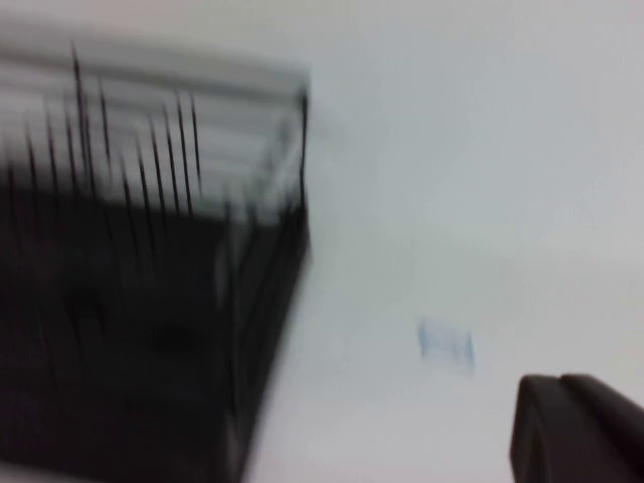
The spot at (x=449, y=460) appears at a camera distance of 33.0 centimeters.
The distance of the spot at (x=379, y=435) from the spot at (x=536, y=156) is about 27.5 centimeters.
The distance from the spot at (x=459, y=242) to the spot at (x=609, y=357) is 14.3 centimeters.
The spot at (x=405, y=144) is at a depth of 50.8 centimeters.
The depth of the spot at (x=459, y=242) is 50.2 centimeters.
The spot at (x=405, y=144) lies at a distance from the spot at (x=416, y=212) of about 5.9 centimeters.
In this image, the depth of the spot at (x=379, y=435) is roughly 33.7 centimeters.
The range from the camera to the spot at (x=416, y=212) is 52.2 centimeters.
